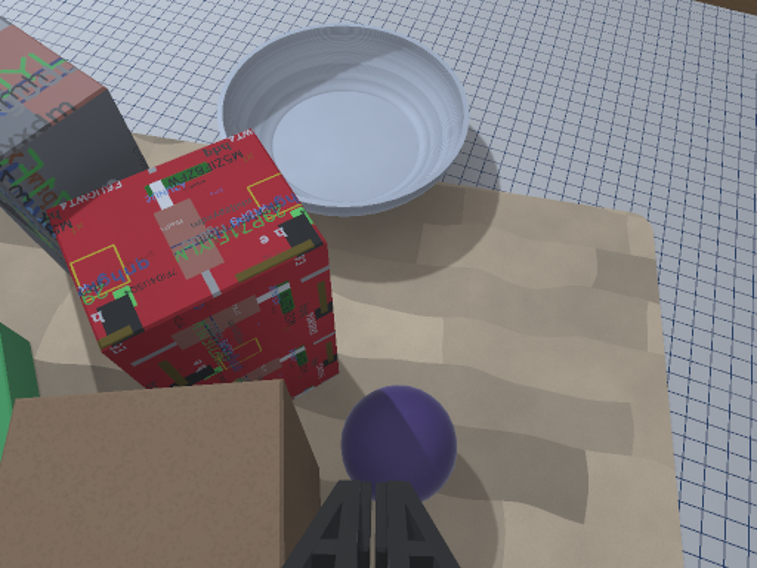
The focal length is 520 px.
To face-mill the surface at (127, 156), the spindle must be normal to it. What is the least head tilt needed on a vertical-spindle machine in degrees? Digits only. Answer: 90
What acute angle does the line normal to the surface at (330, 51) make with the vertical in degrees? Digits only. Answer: 57
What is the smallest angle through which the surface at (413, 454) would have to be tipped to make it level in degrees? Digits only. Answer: 22
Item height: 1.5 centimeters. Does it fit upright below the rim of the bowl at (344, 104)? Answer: yes
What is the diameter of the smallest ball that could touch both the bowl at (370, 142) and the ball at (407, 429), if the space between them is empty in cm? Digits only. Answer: 9.3
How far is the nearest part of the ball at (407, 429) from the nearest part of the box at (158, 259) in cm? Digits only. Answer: 2.3
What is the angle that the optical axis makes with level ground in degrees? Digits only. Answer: 62
